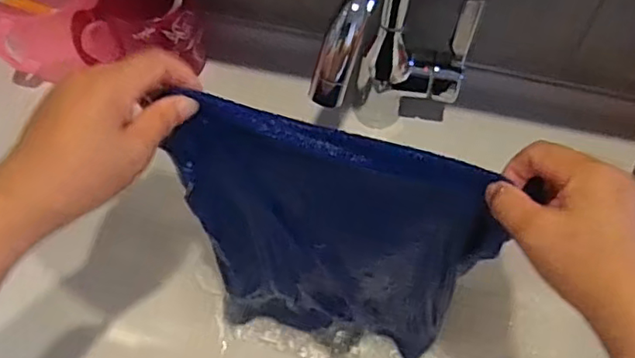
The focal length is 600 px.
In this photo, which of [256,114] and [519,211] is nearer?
[519,211]

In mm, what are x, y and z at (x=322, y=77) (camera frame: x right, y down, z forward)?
(3, -66, 386)

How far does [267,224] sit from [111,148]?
0.151 m

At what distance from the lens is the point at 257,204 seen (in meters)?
0.436

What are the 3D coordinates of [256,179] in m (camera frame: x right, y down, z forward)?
(-0.042, 0.000, 0.414)

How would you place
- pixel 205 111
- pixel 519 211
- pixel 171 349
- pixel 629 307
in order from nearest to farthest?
1. pixel 629 307
2. pixel 519 211
3. pixel 205 111
4. pixel 171 349

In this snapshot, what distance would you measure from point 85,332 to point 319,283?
0.782ft

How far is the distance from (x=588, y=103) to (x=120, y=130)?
1.542 feet

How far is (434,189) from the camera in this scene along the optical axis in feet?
1.289

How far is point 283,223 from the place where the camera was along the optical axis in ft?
1.471

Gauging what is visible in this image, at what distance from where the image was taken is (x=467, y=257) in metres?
0.433

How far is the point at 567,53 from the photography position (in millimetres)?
557

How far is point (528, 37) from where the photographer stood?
0.549 metres

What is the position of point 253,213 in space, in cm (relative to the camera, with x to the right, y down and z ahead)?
(-4.6, 2.5, 44.3)

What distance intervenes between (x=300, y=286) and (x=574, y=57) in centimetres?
33.8

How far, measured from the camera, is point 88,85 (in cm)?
32.1

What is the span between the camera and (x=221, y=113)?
0.375m

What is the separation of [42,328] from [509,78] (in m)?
0.504

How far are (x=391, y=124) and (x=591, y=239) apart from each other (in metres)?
0.306

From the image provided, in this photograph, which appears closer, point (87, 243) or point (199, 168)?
point (199, 168)

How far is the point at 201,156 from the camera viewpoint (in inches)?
15.75

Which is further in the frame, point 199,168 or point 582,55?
point 582,55

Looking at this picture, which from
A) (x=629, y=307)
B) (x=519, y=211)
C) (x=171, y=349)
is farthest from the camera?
(x=171, y=349)
